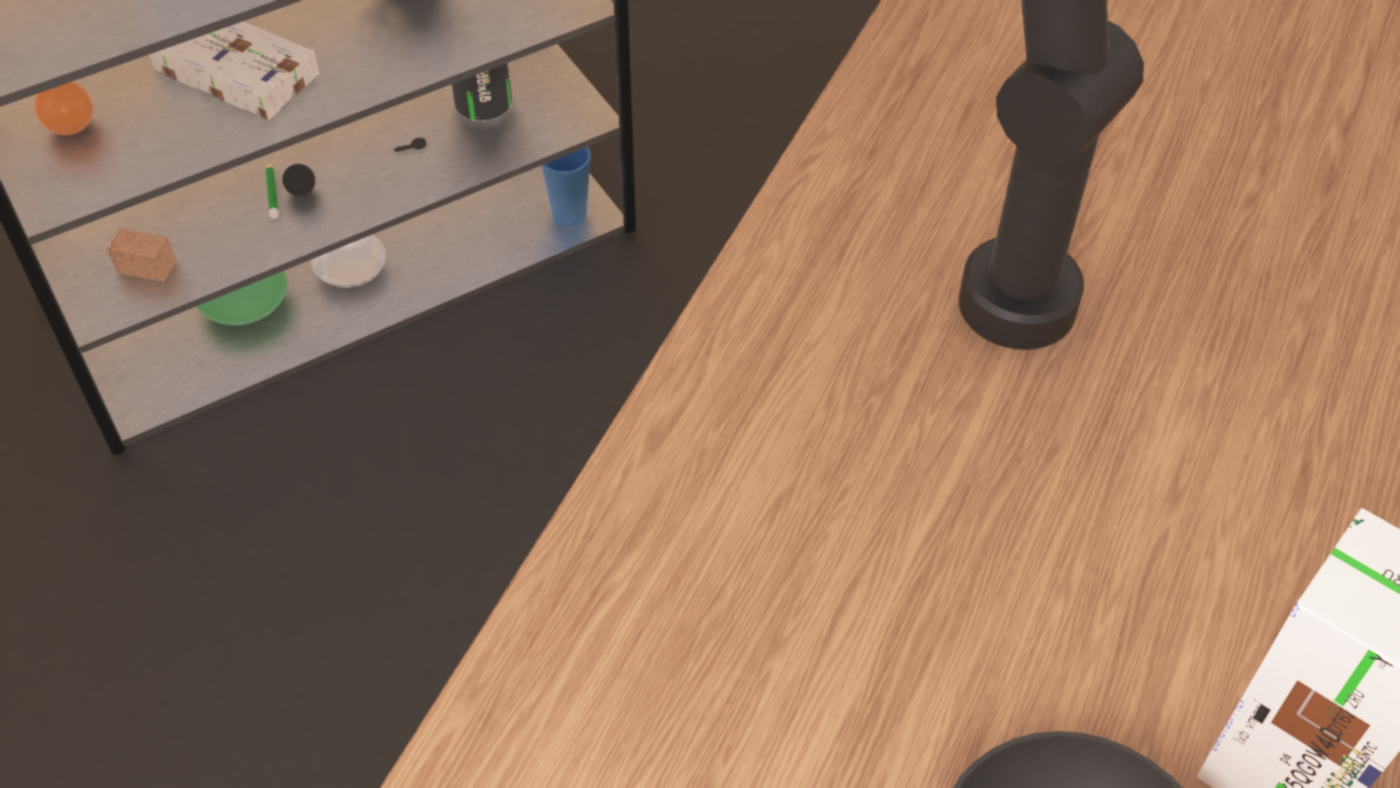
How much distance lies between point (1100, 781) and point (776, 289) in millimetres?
409

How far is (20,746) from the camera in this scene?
68.23 inches

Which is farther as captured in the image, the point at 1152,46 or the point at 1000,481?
the point at 1152,46

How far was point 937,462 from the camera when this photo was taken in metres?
1.031

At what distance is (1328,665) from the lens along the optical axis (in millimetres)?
764

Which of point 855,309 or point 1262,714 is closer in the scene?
point 1262,714

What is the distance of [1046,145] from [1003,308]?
0.146 m

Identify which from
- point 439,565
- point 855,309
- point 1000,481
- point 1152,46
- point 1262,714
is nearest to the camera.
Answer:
point 1262,714

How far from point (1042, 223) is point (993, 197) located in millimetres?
169

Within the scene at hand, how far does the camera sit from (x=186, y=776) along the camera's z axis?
171.3 cm

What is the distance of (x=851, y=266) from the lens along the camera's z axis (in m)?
1.136

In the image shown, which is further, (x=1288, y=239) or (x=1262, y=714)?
(x=1288, y=239)

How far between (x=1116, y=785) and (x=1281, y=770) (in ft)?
0.281

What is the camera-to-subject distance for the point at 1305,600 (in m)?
0.752

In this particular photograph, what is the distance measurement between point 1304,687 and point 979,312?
0.368 metres

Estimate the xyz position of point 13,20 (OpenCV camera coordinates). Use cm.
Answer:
(-69.2, -37.7, 162.7)

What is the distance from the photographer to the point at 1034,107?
93.8cm

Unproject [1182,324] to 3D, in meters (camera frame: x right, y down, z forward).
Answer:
(0.330, -0.048, 1.104)

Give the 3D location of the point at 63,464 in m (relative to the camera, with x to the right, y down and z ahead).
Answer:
(-0.774, 0.086, 1.962)

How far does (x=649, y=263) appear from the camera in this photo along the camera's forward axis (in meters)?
2.172

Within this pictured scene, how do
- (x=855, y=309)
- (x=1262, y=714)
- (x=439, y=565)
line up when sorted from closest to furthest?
(x=1262, y=714) → (x=855, y=309) → (x=439, y=565)

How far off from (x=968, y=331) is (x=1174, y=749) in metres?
0.320

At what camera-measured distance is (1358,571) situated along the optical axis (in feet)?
2.501
